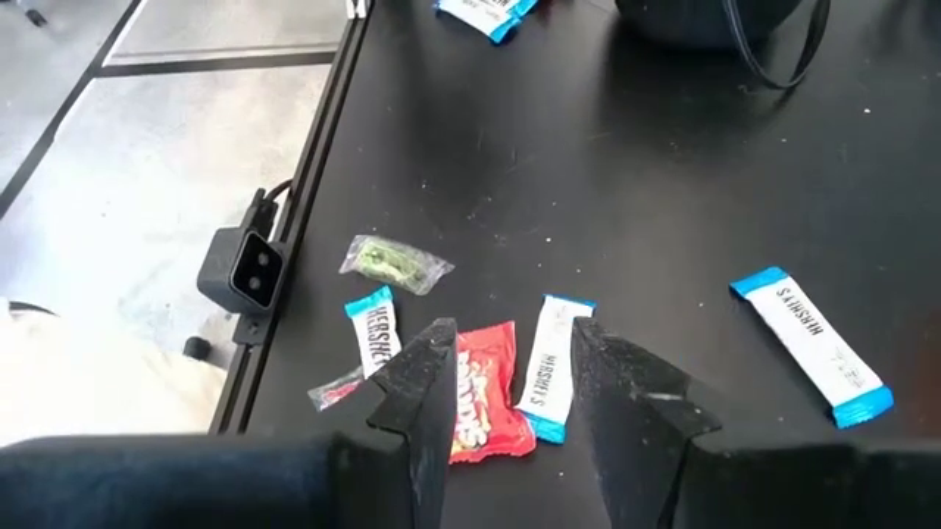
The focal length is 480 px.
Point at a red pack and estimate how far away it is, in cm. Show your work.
Pixel: (491, 426)
Edge pixels: (475, 331), (493, 455)
Apparent size = √((493 − 475)² + (455 − 331)²) = 125 px
True size ≈ 7.2 cm
Depth = focal length × true size ÷ apparent size = 480 × 7.2 ÷ 125 = 27.6 cm
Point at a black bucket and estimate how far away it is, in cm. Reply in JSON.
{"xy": [703, 24], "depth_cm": 35.1}
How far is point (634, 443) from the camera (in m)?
0.074
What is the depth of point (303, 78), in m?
1.635
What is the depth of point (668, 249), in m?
0.312
